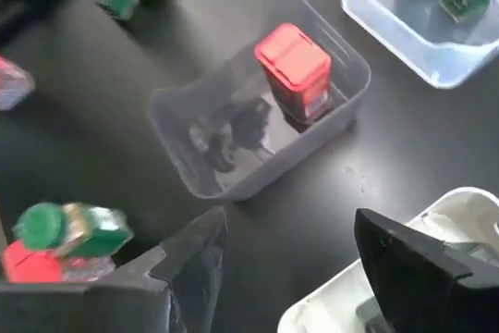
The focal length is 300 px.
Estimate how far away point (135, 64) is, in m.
0.468
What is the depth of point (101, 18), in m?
0.517
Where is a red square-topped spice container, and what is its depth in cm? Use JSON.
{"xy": [294, 60], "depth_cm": 29.7}
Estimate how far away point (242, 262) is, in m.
0.346
